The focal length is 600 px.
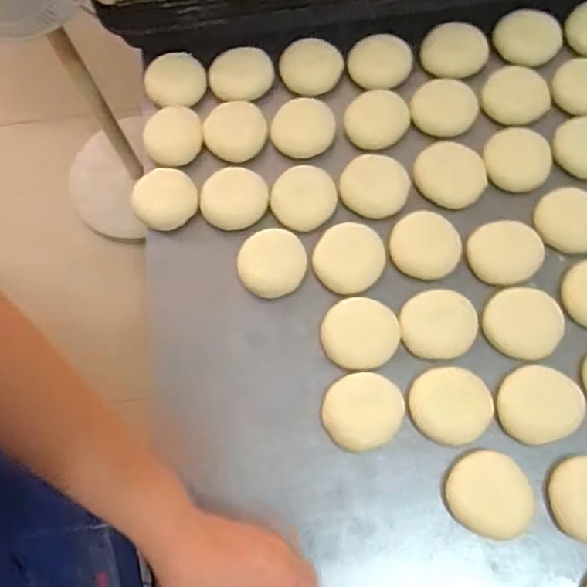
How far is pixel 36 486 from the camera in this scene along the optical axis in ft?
1.34

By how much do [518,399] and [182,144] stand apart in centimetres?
41.5

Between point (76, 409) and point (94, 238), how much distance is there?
1185 mm

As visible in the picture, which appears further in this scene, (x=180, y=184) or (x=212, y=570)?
(x=180, y=184)

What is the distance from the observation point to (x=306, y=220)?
1.952 ft

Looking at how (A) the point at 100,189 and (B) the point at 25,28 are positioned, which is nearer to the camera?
(B) the point at 25,28

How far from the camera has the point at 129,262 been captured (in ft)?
4.79

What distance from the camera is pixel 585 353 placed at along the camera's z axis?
1.761ft

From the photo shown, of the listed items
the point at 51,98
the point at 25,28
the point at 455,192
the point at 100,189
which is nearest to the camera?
the point at 455,192

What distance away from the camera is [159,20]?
63.7 centimetres

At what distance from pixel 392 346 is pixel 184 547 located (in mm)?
249

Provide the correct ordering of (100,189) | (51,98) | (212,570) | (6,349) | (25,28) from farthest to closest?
(51,98)
(100,189)
(25,28)
(212,570)
(6,349)

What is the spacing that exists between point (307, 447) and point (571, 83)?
45.2cm

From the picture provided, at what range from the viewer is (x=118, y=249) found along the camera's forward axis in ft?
4.84

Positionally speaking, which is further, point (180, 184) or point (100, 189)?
point (100, 189)

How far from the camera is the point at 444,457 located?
512mm

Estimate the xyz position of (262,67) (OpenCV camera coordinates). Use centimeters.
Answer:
(-3.4, -24.3, 64.5)

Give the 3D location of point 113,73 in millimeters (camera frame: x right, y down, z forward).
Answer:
(-437, -532, 1451)

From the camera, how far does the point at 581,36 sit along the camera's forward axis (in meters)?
0.65

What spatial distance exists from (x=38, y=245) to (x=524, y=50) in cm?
121.3

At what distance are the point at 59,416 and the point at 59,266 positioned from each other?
3.900 ft

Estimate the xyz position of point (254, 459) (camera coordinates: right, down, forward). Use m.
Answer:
(-0.035, 0.149, 0.539)

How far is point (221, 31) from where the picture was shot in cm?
66.3
